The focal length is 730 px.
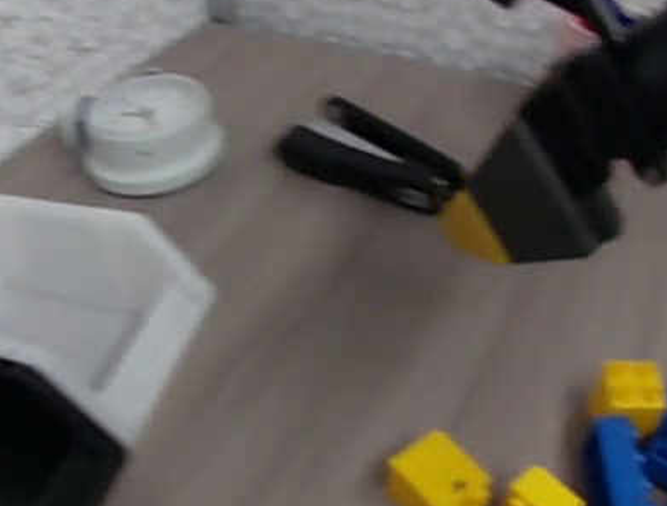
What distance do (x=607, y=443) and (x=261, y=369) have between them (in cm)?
20.3

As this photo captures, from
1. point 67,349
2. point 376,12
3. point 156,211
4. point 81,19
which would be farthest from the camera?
point 376,12

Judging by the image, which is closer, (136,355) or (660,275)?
(136,355)

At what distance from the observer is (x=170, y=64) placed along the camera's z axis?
29.27 inches

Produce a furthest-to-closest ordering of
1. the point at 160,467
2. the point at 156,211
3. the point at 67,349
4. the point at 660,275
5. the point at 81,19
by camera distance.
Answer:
the point at 81,19 → the point at 156,211 → the point at 660,275 → the point at 67,349 → the point at 160,467

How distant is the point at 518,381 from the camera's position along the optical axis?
0.407 metres

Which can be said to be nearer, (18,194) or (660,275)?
(660,275)

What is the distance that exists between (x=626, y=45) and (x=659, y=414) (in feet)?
0.628

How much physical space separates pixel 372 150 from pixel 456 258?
115 millimetres

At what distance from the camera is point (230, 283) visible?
1.564 ft

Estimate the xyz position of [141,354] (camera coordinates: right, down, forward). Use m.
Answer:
(-0.103, 0.054, 0.375)

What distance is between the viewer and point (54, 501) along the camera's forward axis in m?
0.301

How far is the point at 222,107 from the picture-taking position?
2.183 ft

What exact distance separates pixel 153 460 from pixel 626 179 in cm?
43.1

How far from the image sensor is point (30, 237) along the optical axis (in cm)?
43.5

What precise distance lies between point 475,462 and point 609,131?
16.8 cm

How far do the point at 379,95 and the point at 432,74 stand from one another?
7.2 cm

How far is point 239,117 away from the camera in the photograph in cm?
64.7

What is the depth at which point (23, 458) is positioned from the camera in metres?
0.365

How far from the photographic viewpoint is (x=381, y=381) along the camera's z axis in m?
0.412

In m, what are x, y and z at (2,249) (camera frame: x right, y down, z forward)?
(-0.224, -0.003, 0.450)

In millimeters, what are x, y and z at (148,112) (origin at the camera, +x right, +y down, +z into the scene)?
(-151, -117, 572)

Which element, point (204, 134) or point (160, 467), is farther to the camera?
point (204, 134)
